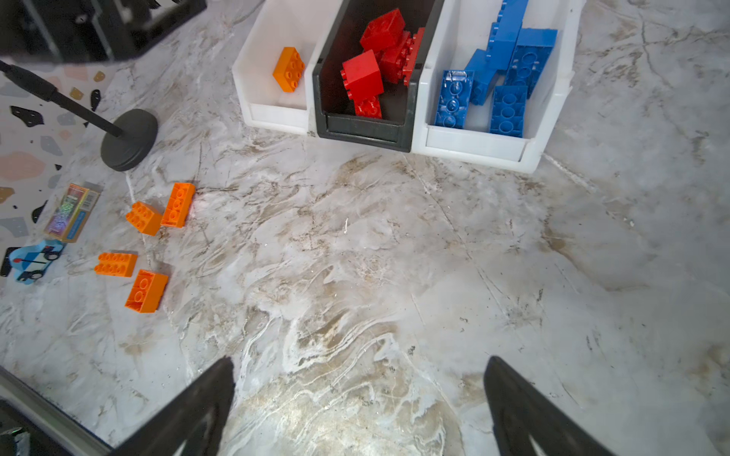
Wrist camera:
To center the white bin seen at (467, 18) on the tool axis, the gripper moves 13 cm right and 16 cm up.
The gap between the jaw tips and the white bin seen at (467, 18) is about 37 cm.
